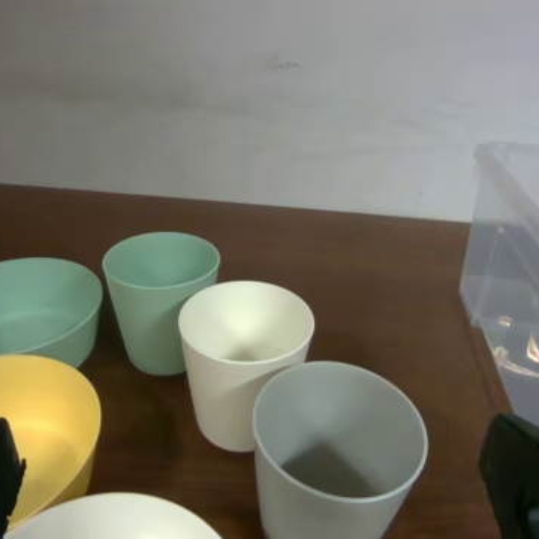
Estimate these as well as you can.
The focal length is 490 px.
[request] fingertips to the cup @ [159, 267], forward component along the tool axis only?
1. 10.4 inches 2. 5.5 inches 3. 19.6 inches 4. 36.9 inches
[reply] 1. 10.4 inches
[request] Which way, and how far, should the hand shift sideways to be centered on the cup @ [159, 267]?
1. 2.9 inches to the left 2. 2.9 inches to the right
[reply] 1. 2.9 inches to the left
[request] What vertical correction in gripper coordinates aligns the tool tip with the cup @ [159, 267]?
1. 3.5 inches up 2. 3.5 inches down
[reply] 2. 3.5 inches down
